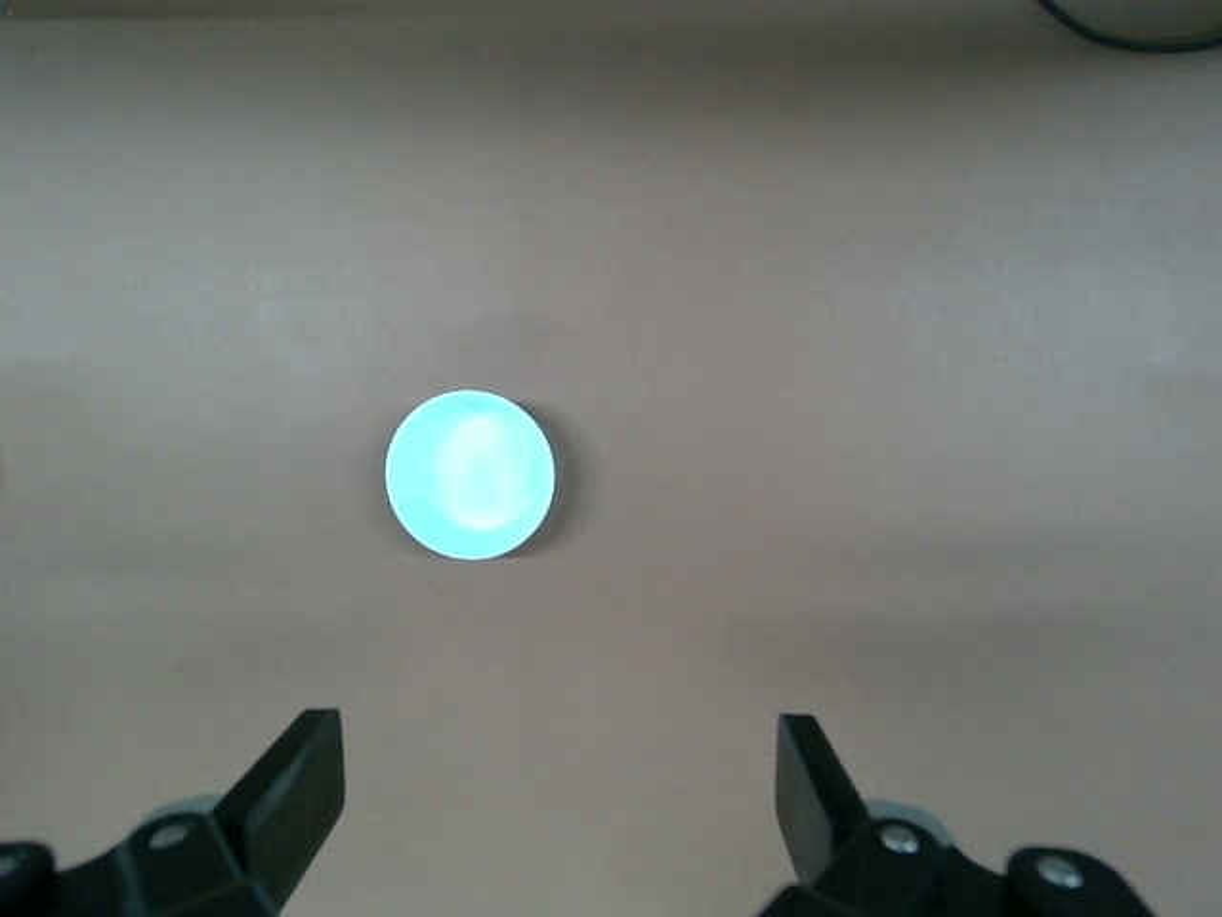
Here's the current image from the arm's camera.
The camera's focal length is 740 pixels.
Give your best guess for how wide the light blue bowl is. Report lengths in mm. A rough figure will do. Return JSON.

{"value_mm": 121}

